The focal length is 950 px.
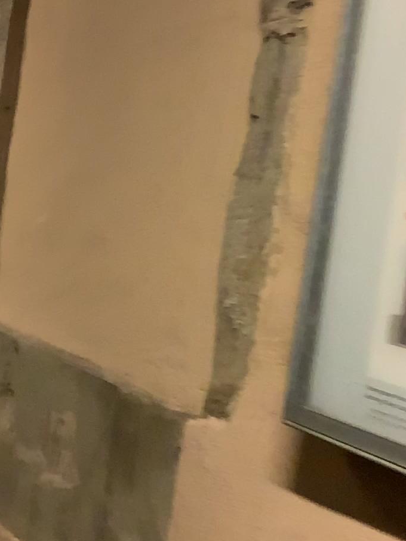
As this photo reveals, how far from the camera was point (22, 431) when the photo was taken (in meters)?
2.22

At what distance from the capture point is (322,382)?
1.26m

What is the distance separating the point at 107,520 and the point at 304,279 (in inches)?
30.0

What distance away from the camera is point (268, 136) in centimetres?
155

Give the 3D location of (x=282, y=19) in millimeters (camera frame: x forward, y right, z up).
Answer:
(1549, 130, 412)

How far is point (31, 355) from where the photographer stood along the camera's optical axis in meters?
2.22

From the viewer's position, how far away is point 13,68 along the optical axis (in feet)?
8.70

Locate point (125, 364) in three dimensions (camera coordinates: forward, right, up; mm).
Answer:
(1949, -157, -190)

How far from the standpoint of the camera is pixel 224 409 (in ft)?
5.09

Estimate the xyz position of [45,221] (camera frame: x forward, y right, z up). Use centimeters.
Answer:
(239, -40, 12)

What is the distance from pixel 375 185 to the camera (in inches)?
47.9

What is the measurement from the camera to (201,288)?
5.61ft

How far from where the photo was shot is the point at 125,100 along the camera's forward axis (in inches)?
82.2
